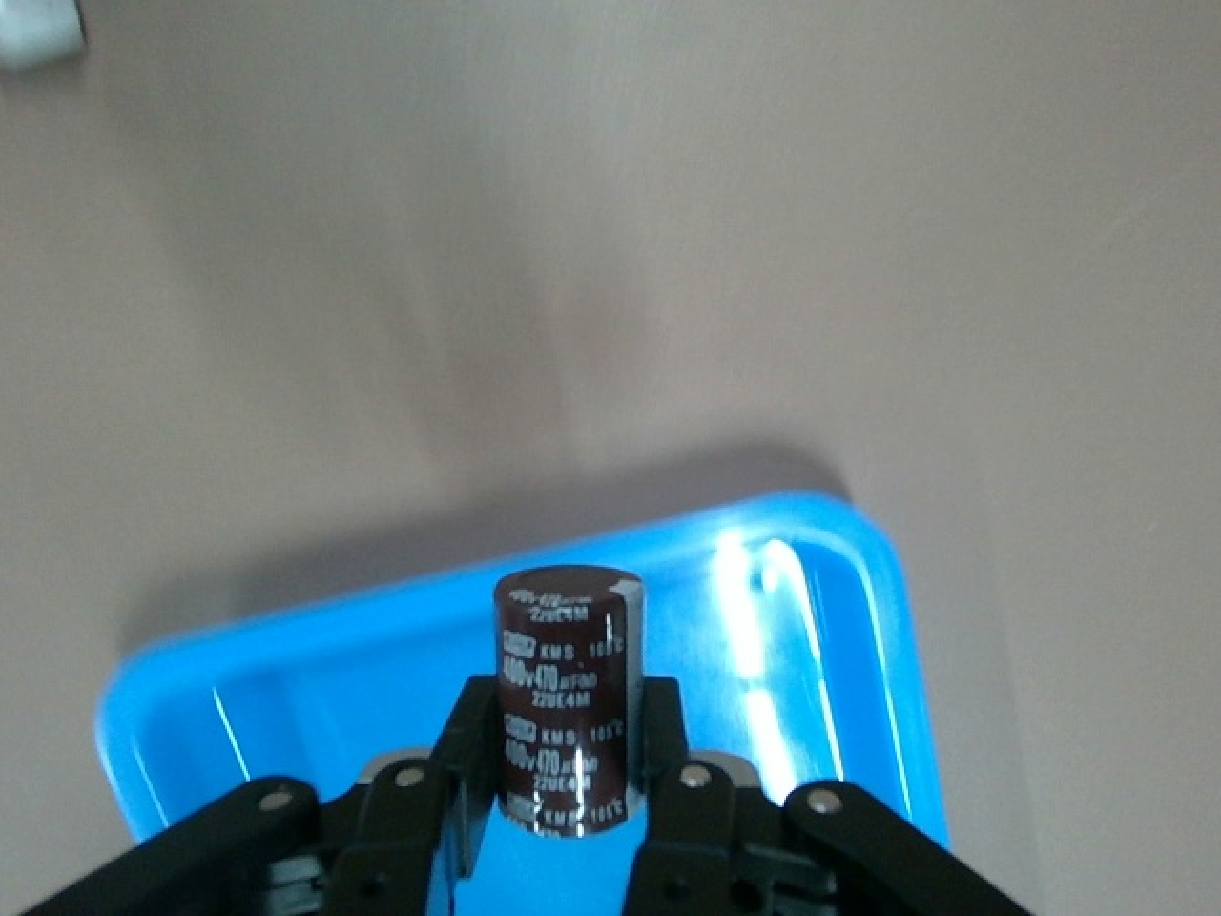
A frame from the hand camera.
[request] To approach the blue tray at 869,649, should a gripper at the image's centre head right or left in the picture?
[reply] right
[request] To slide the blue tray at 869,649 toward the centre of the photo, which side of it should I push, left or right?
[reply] right
